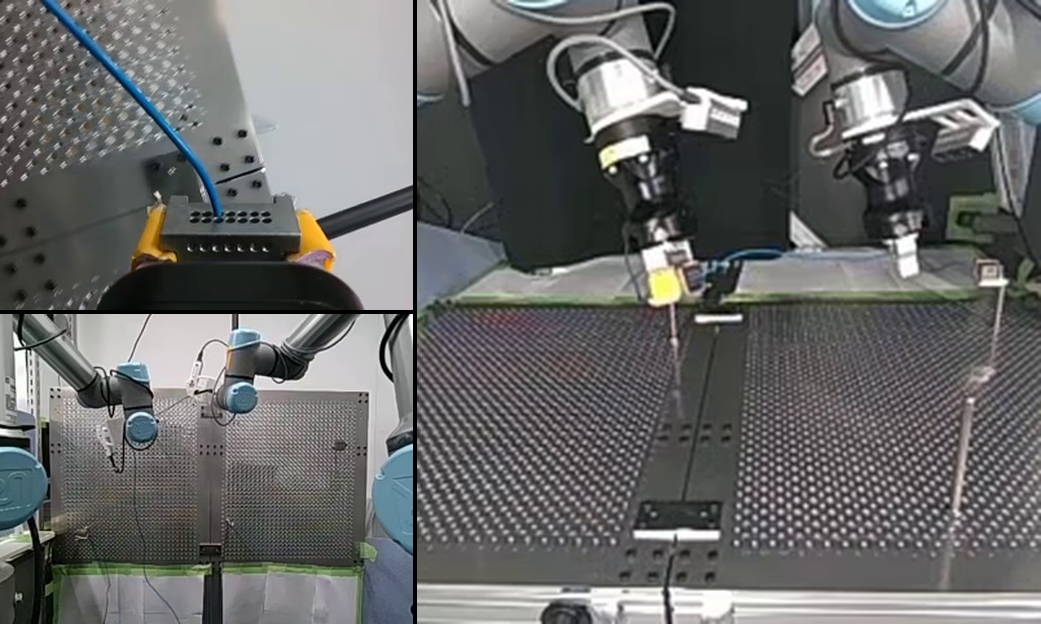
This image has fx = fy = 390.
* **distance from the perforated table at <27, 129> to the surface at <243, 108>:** 8.8 inches
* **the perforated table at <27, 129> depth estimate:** 15.9 inches
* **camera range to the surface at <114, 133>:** 16.4 inches
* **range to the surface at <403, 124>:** 19.5 inches
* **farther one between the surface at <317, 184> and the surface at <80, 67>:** the surface at <317, 184>
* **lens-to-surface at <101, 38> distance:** 16.2 inches
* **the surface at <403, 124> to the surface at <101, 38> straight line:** 15.0 inches
